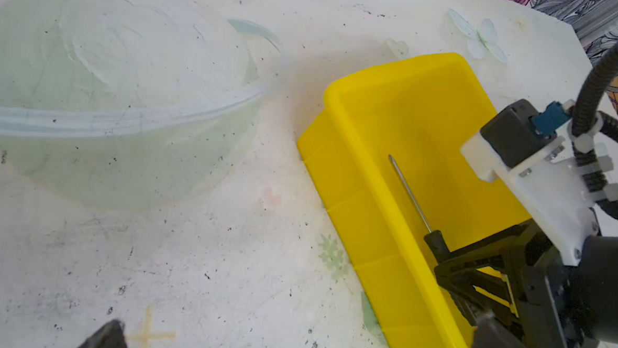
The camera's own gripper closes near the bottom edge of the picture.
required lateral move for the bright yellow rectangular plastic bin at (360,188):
right
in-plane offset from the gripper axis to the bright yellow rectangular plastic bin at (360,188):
right by 43 mm / down by 51 mm
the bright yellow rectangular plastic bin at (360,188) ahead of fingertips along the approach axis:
149 mm
